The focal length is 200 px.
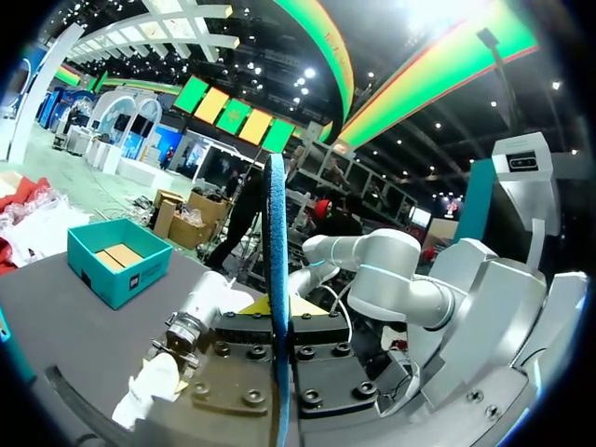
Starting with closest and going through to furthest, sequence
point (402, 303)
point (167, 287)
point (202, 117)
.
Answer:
point (402, 303) < point (167, 287) < point (202, 117)

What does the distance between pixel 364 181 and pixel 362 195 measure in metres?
0.187

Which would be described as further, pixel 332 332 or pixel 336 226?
pixel 336 226

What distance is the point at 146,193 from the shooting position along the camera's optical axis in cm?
397.6

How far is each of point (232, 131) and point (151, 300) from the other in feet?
21.681

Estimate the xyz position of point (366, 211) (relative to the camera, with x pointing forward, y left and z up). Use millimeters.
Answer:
(2600, -1042, 153)

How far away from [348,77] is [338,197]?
11.398ft

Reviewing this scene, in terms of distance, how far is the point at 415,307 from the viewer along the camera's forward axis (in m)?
0.333

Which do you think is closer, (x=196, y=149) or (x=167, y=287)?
(x=167, y=287)

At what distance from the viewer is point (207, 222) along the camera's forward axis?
3037 millimetres

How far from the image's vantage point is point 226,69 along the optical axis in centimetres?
479.8

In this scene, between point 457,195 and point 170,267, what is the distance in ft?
29.325

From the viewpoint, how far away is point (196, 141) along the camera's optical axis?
19.115 ft

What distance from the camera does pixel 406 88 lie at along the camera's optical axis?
300.1cm

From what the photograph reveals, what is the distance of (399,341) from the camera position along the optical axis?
1617mm

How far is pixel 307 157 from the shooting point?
7.559 feet

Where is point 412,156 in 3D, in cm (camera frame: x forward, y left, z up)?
(602.3, -447.2, 244.2)

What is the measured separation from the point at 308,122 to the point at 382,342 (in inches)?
274.48

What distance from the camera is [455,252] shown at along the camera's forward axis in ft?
1.328

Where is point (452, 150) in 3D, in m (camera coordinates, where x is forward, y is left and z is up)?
(4.317, -5.033, 2.268)

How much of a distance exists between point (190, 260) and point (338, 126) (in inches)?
229.22

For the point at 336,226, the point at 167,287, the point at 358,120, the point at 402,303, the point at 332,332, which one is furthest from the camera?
the point at 358,120
